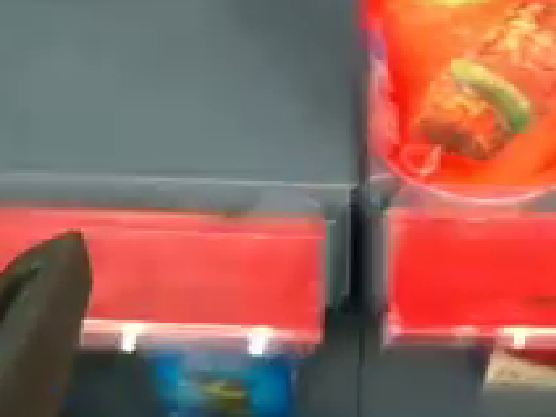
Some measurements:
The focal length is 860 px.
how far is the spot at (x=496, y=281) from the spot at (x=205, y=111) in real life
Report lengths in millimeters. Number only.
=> 105
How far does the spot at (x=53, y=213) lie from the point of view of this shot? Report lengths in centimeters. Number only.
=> 25.9
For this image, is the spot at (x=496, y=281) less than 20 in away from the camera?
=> yes
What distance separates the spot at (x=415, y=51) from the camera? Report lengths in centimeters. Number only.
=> 21.3
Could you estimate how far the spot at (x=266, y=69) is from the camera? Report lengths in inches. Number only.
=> 11.3
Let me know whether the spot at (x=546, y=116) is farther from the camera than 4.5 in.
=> yes
